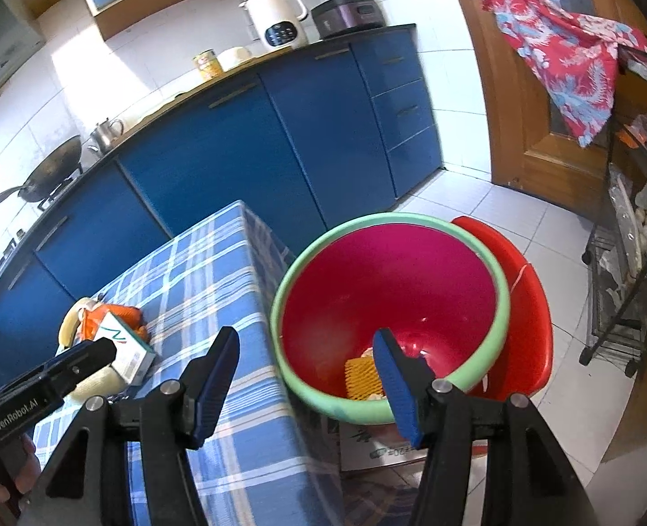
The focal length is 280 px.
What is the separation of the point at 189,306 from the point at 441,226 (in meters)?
0.324

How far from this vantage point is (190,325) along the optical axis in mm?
296

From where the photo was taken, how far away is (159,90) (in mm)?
860

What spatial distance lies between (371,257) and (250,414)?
249 mm

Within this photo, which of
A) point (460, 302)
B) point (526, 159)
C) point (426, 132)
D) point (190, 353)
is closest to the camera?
point (190, 353)

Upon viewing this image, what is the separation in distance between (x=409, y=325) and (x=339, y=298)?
0.462 ft

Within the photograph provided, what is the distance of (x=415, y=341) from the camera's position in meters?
0.439

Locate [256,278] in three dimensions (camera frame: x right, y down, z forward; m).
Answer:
(-0.080, 0.019, 0.326)

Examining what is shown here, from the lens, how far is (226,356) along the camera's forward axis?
97mm

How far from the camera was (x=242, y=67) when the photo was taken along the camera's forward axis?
2.004 ft

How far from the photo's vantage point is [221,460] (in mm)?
165

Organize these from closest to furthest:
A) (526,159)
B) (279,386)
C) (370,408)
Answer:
1. (370,408)
2. (279,386)
3. (526,159)

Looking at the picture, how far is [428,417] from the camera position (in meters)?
0.068

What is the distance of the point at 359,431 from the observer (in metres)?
0.379

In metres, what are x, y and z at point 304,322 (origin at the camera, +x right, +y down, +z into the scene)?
(-0.023, 0.074, 0.342)

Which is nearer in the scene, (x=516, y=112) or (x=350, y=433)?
(x=350, y=433)

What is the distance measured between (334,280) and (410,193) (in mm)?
1047

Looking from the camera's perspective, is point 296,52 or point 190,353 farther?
point 296,52

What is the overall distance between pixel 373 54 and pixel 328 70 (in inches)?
9.34

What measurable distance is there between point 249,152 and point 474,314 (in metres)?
0.717

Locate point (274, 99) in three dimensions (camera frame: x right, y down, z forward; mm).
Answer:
(-140, -491, 719)

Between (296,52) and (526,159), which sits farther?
(526,159)

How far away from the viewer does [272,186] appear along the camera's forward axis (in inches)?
33.05
